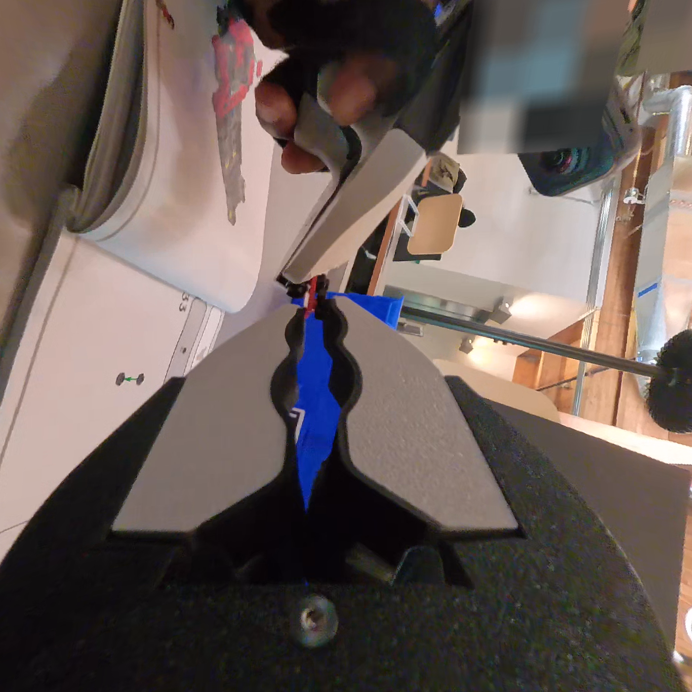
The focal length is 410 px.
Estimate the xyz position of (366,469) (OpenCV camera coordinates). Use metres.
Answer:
(0.003, 0.022, 0.073)

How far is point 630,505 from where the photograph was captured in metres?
0.61

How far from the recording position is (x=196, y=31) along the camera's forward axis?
5.67 inches

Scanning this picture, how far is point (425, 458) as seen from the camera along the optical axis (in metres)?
0.08

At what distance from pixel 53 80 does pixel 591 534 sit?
0.15m

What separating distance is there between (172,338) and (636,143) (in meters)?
0.22

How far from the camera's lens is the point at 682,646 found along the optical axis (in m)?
3.10

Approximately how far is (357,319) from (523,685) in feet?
0.28

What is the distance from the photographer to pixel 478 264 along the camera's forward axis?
5.07 metres

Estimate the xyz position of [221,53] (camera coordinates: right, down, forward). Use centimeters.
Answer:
(-5.1, -12.0, 16.3)

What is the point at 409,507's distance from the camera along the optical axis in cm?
6.8

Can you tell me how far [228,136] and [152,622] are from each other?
0.614 feet

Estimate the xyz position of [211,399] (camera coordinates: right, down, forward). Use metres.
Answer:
(-0.029, 0.012, 0.087)

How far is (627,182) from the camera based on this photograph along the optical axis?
14.607 ft

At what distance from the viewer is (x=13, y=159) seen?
0.10 meters

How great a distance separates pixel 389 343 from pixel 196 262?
10.7 centimetres

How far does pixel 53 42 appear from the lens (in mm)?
97
